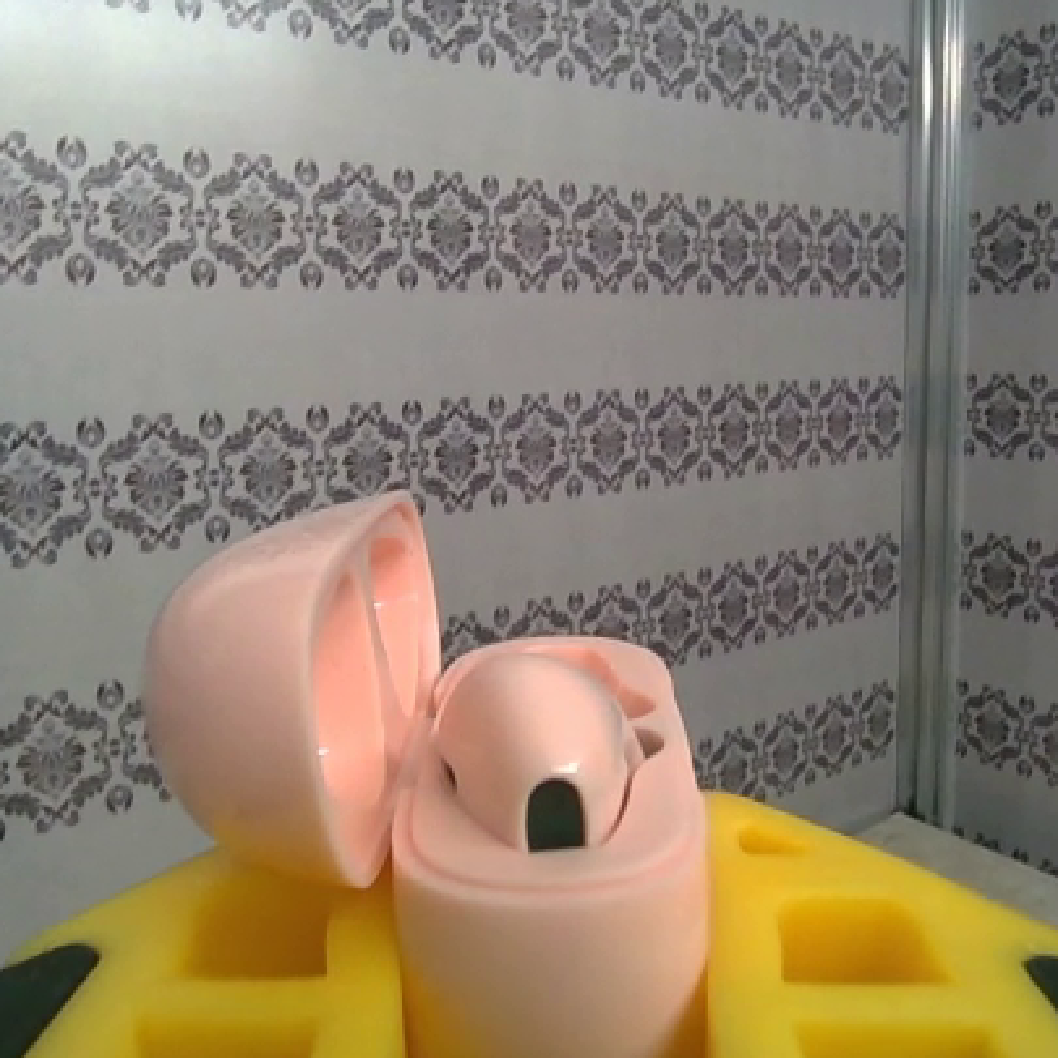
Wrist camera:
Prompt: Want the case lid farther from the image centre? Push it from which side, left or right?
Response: Right.

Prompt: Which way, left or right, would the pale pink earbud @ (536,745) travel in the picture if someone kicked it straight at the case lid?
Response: Left.

